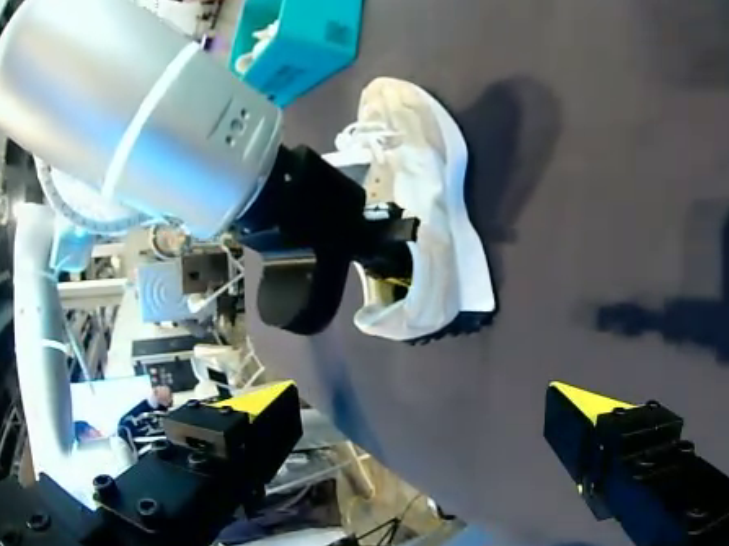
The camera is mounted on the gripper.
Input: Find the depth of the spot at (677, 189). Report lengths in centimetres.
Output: 16.1
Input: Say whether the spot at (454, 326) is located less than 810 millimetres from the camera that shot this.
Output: yes
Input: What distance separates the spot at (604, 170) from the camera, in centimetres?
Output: 20.9
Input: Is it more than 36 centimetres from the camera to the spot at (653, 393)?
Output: no
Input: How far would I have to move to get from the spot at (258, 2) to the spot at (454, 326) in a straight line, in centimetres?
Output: 86.1
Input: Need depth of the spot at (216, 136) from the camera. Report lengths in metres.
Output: 0.148
